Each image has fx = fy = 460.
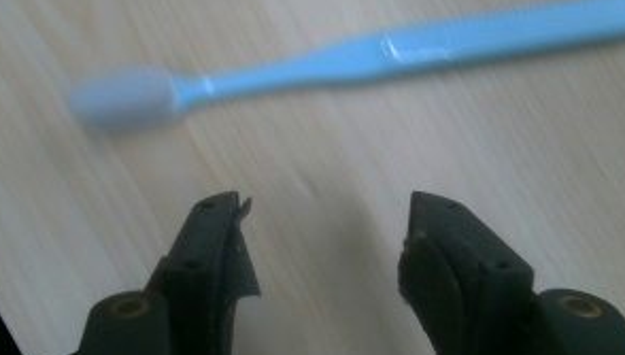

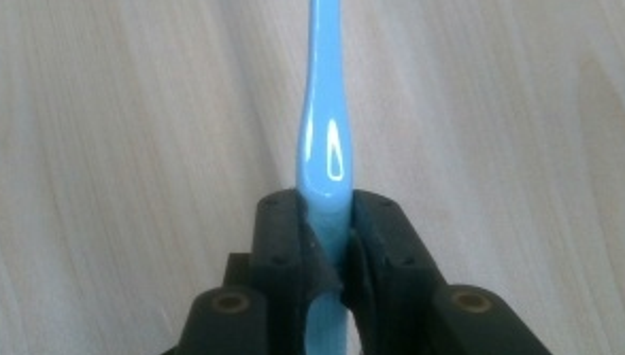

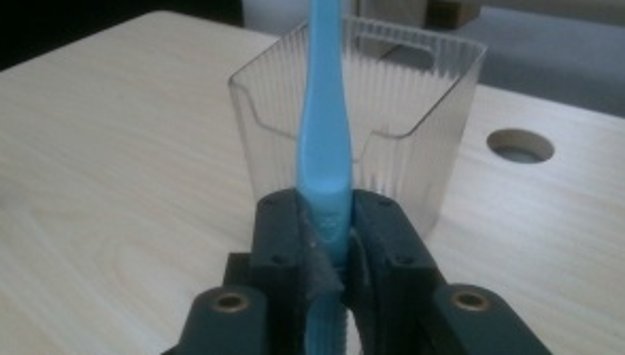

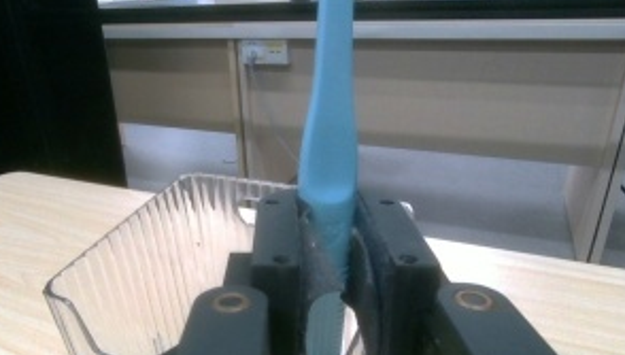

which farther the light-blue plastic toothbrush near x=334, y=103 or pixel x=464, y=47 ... pixel x=464, y=47
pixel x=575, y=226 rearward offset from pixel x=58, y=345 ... 138.7 cm
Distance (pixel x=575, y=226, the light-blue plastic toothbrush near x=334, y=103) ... 182.2 cm
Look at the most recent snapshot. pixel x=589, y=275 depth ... 33.8 cm
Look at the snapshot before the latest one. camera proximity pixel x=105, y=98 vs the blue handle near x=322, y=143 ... the blue handle near x=322, y=143
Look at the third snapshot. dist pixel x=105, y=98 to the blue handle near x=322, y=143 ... 43.8 cm
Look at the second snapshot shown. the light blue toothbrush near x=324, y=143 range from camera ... 8.5 cm
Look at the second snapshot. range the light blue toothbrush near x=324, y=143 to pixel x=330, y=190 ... 0.9 cm
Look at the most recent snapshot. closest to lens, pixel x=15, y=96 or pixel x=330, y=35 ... pixel x=330, y=35
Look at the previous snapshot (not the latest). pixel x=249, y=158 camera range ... 27.4 cm
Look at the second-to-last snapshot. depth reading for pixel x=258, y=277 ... 7.0 cm
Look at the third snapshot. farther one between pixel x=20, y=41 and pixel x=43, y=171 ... pixel x=20, y=41
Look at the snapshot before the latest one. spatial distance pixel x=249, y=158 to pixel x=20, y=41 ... 99.3 cm
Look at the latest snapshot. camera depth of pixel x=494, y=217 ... 185.7 cm
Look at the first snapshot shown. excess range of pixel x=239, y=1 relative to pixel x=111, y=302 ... 7.0 cm
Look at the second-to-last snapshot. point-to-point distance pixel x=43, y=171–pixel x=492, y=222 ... 34.7 cm
